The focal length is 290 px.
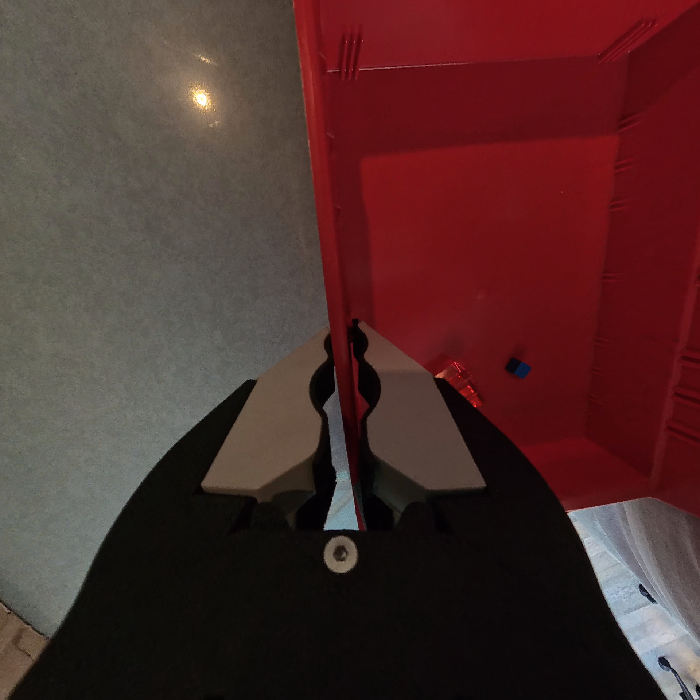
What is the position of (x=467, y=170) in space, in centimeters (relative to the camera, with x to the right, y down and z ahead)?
(7.3, -11.0, 18.1)

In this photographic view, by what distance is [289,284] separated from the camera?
0.629ft

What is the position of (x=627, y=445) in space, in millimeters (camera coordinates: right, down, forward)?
(201, 69, 213)

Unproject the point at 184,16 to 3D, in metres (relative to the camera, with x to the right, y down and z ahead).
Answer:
(-0.085, -0.172, 0.151)

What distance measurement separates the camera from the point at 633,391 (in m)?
0.203

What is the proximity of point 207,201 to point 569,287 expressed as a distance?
24.7 centimetres

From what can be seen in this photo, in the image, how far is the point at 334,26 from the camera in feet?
0.447

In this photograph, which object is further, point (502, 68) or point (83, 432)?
point (83, 432)

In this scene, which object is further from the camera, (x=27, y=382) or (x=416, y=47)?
(x=27, y=382)

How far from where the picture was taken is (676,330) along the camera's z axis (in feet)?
0.576

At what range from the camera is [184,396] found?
0.663ft

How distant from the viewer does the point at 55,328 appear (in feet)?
0.596

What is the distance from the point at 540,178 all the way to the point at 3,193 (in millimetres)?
313

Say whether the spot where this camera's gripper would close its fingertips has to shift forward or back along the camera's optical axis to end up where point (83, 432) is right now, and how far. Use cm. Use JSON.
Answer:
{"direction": "forward", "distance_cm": 4.7}

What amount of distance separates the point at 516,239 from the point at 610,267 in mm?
73

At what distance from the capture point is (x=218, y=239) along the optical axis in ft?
0.591

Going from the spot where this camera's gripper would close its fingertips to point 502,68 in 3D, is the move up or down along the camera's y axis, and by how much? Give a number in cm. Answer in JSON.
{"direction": "up", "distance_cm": 14.7}

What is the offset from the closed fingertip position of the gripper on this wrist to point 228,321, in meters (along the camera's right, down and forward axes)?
(-0.079, -0.005, 0.040)

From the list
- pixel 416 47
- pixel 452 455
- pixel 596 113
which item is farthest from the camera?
pixel 596 113

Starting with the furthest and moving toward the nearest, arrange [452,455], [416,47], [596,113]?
[596,113] → [416,47] → [452,455]

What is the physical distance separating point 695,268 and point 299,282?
0.742ft

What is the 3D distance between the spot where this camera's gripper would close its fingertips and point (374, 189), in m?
0.088

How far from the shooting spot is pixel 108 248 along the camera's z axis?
0.174 m

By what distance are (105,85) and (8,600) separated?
36.4 cm

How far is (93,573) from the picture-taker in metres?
0.052

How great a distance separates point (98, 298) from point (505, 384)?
0.282 meters
